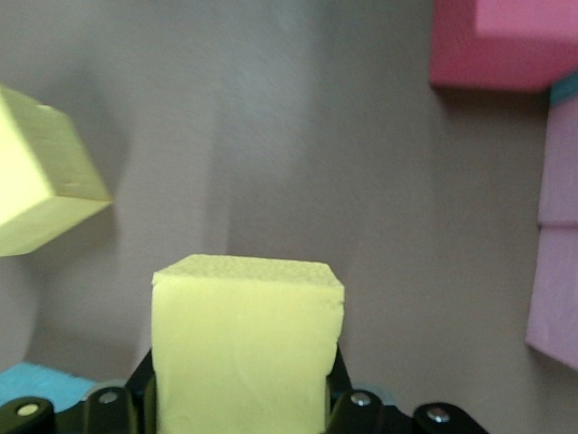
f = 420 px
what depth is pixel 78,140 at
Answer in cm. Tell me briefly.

22.8 centimeters from the camera.

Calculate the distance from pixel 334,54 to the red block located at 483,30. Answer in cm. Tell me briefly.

Approximately 8.0 centimeters.

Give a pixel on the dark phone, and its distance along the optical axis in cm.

I don't see the dark phone anywhere in the frame.

